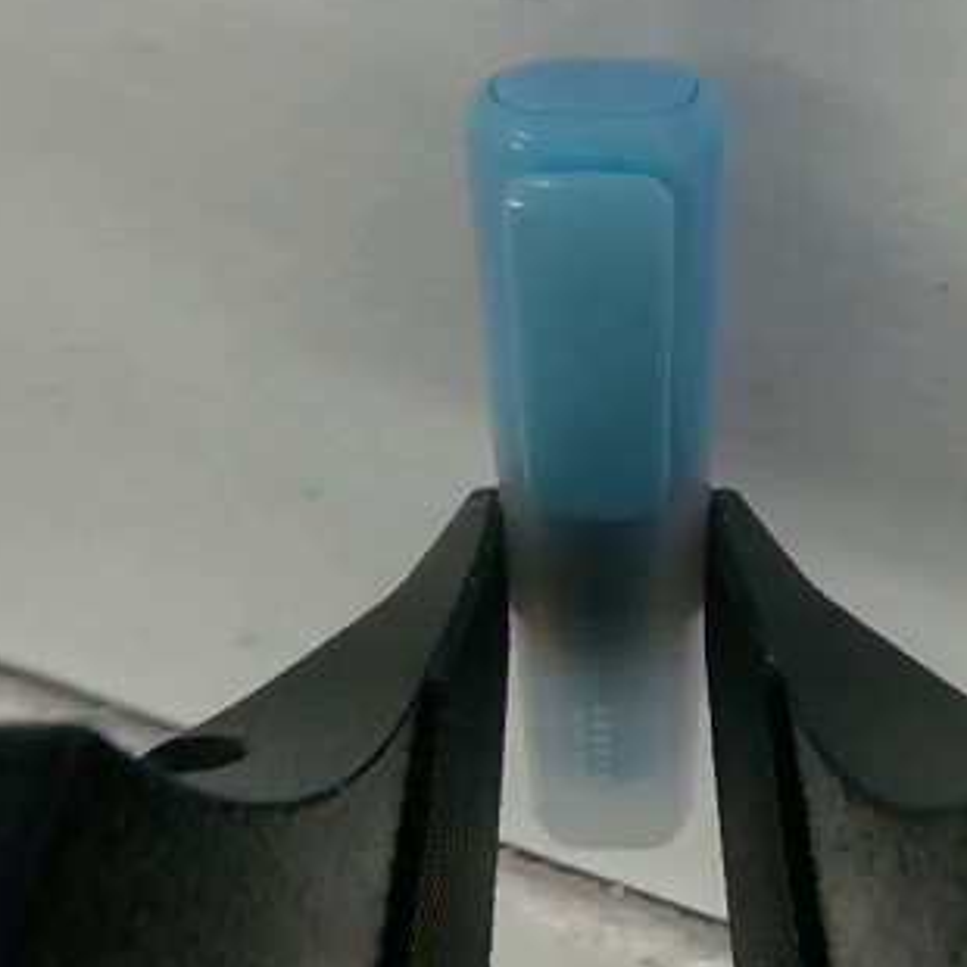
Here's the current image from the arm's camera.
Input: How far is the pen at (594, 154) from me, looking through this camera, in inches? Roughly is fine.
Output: Roughly 4 in from the viewpoint.
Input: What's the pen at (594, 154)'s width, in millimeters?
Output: Just about 21 mm.
